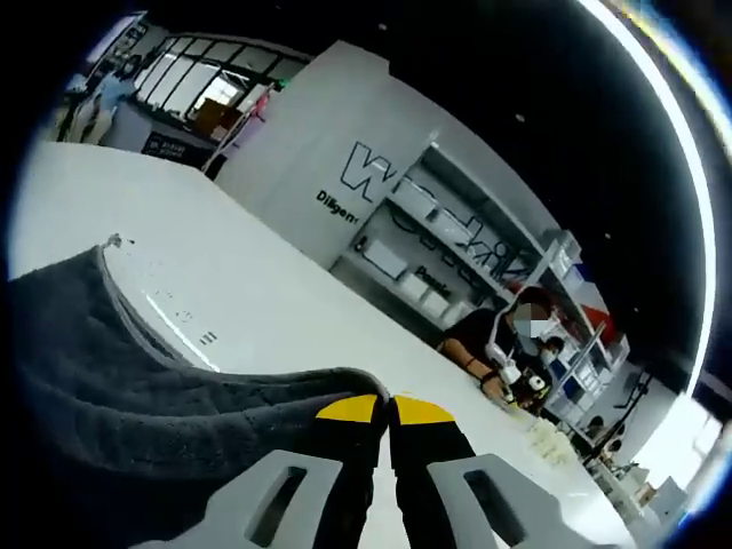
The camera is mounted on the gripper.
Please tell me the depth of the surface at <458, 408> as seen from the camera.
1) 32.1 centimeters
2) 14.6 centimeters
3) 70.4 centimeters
1
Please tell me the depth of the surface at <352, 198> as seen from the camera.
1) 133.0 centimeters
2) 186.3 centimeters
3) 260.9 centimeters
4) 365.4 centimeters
2
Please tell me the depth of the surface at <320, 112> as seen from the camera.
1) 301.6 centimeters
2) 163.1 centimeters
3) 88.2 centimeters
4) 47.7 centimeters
2
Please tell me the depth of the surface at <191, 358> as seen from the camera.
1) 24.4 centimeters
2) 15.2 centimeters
2
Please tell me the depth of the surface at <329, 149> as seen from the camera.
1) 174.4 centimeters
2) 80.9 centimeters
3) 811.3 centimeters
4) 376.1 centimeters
1
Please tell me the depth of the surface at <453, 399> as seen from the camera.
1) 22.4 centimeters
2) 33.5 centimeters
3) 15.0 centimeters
2
